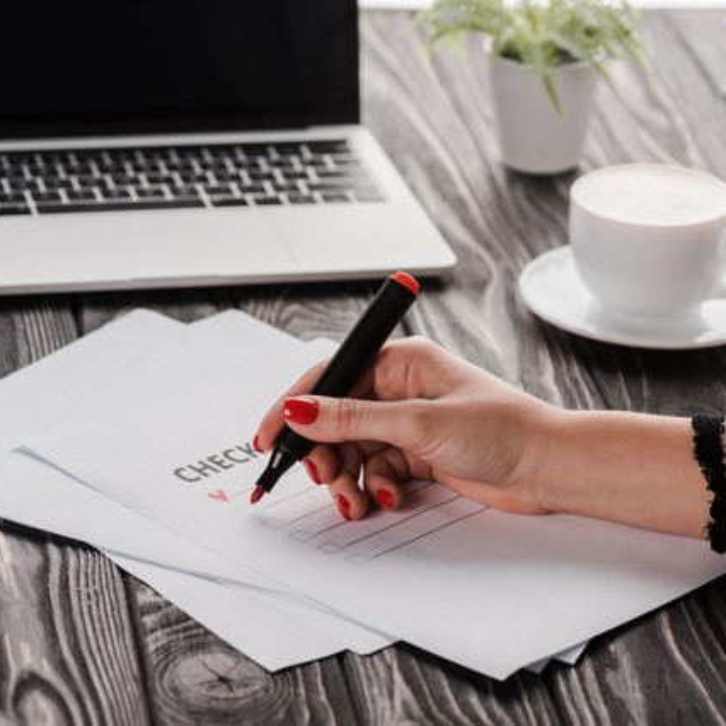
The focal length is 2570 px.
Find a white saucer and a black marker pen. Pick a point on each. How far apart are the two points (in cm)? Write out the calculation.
White saucer: at (665, 333), depth: about 131.1 cm
Black marker pen: at (345, 370), depth: about 115.9 cm
Gap across the image: about 16.4 cm
Depth gap = 131.1 - 115.9 = 15.2 cm
Total distance = sqrt(gap across the image^2 + depth gap^2) = sqrt(16.4^2 + 15.2^2) = 22.4 cm
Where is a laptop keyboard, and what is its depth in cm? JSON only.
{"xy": [118, 181], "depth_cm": 142.7}
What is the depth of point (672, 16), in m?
1.781
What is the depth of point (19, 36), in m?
1.441
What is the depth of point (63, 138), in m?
1.462
